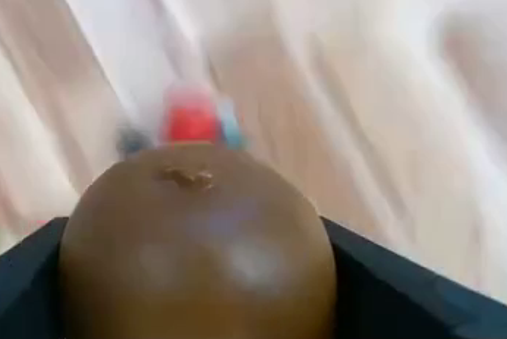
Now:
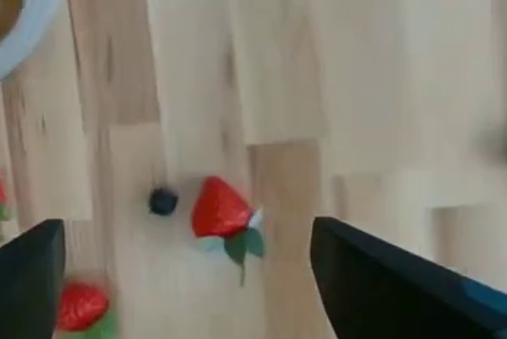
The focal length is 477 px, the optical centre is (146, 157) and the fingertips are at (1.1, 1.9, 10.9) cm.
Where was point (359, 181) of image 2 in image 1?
[334, 26]
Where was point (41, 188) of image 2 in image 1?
[21, 192]
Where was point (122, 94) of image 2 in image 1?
[54, 55]
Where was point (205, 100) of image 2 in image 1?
[135, 23]
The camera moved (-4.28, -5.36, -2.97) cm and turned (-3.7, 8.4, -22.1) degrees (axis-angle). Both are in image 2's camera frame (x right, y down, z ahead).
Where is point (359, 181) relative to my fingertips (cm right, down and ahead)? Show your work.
Match in image 1: (334, 26)
Lens distortion: small
With the camera's turn undone = (334, 26) rotated by (3.7, -8.4, 22.1) degrees = (300, 66)
Parallax in y = 66 - 181 = -115 px
Pixels from centre = 66 - 157 = -91 px
Depth = (focal length * move down - pixels from centre * move ahead) / parallax = (477 * (-5.36) - (-91) * (-2.97)) / (-115) = (-2556.72 - 270.27) / (-115) = -2826.99 / (-115) = 24.6 cm
Right of the camera = (x - centre x) * depth / focal length = (359 - 146) * 24.6 / 477 = 11.0 cm
Down from the camera = (y - centre y) * depth / focal length = (181 - 157) * 24.6 / 477 = 1.2 cm
Offset = (right, down, depth) - fingertips = (11.0, 1.2, 24.6) - (1.1, 1.9, 10.9) = (9.9, -0.7, 13.7) cm
Between the fingers? no
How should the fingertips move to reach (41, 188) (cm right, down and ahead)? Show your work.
Match in image 1: (21, 192)
Lens distortion: small
With the camera's turn undone = (21, 192) rotated by (3.7, -8.4, 22.1) degrees = (-54, 97)
Parallax in x = -54 - 41 = -95 px
Pixels from centre = -54 - 146 = -200 px
Depth = (focal length * move right - pixels from centre * move ahead) / parallax = (477 * (-4.28) - (-200) * (-2.97)) / (-95) = (-2041.56 - 594) / (-95) = -2635.56 / (-95) = 27.7 cm
Right of the camera = (x - centre x) * depth / focal length = (41 - 146) * 27.7 / 477 = -6.1 cm
Down from the camera = (y - centre y) * depth / focal length = (188 - 157) * 27.7 / 477 = 1.8 cm
Offset = (right, down, depth) - fingertips = (-6.1, 1.8, 27.7) - (1.1, 1.9, 10.9) = (-7.2, -0.1, 16.8) cm
Between the fingers? no
